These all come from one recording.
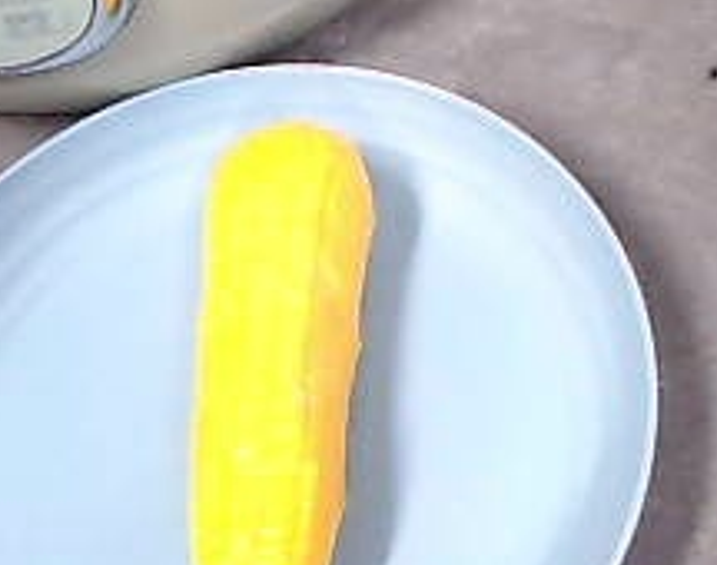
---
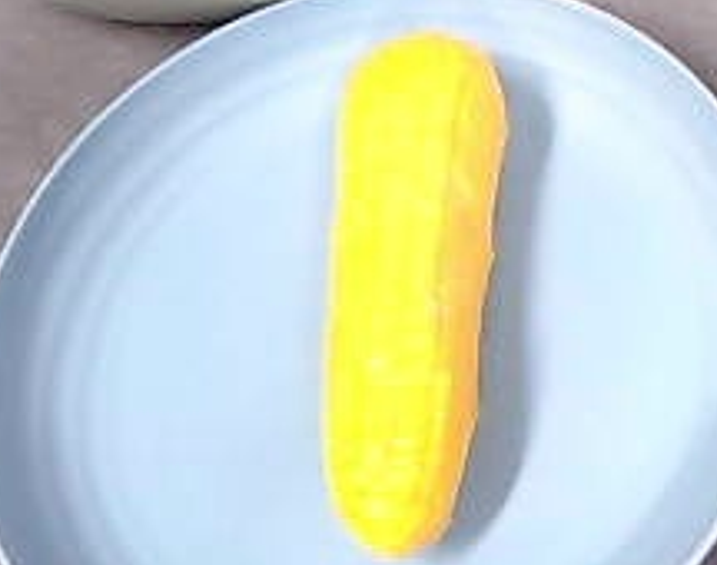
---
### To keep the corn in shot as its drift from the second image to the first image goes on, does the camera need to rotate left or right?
Left

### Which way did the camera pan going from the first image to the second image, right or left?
Left

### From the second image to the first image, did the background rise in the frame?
No

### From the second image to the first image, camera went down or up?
Up

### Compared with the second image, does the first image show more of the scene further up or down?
Up

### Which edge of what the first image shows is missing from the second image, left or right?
Right

